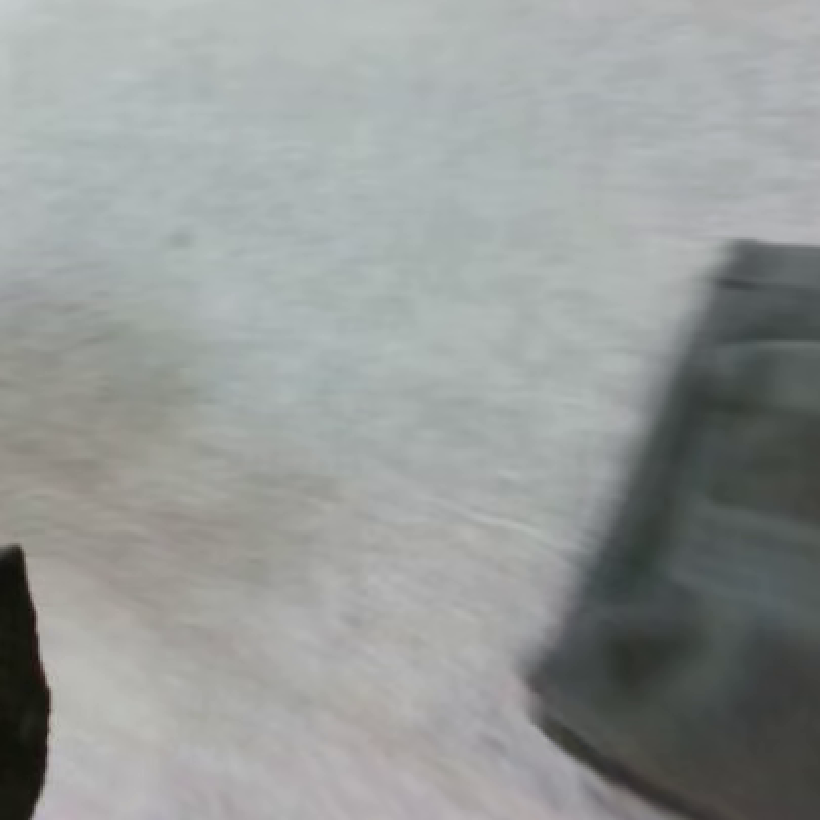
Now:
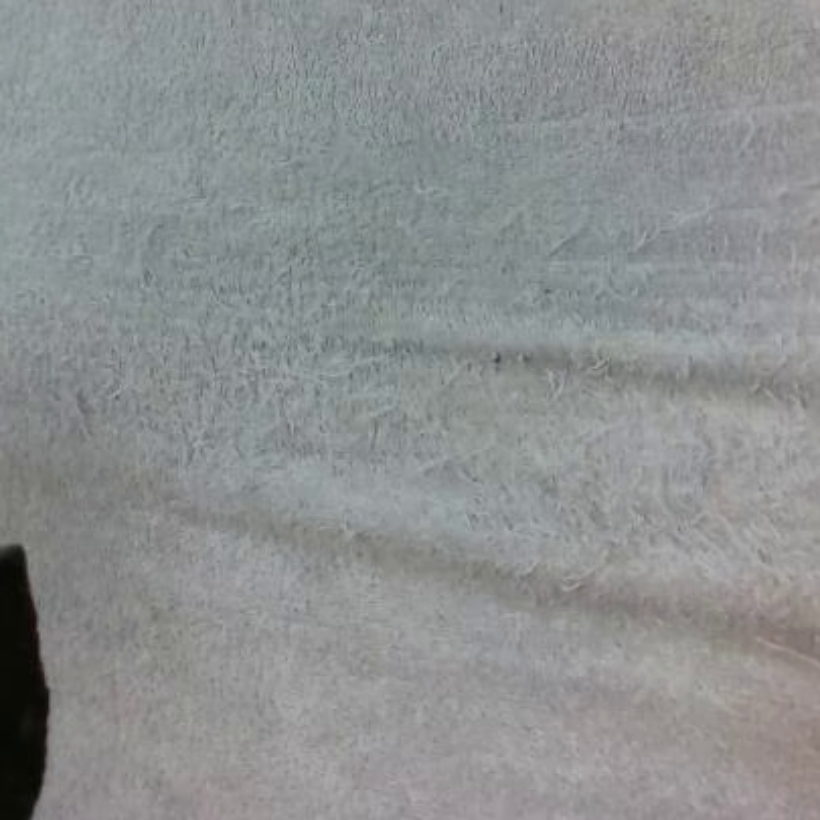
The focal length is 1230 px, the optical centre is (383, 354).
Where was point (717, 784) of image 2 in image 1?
out of view
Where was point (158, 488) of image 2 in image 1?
[439, 748]
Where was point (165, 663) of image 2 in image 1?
out of view
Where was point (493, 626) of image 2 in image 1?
out of view
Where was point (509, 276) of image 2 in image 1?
out of view
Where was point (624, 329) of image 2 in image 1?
out of view
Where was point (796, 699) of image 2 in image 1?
out of view
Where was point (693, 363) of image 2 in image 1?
out of view
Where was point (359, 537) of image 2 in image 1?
out of view
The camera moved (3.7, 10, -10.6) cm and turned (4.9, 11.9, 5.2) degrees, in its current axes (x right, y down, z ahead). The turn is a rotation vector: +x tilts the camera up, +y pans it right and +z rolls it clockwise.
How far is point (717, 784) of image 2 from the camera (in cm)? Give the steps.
Match in image 1: out of view, so can't triangulate
Depth ≈ 34.7 cm
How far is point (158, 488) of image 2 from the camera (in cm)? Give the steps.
Match in image 1: (439, 748)
Lens distortion: small
Without the rotation = (439, 748) rotated by (-4.9, -11.9, -5.2) degrees = (222, 877)
Parallax in y = 877 − 488 = 389 px
Pixels from centre = 877 − 354 = 523 px
Depth = (focal length × move down − pixels from centre × move ahead) ÷ parallax = (1230 × 10 − 523 × (-10.6)) ÷ 389 = (12300 − (-5543.8)) ÷ 389 = 17843.8 ÷ 389 = 45.9 cm
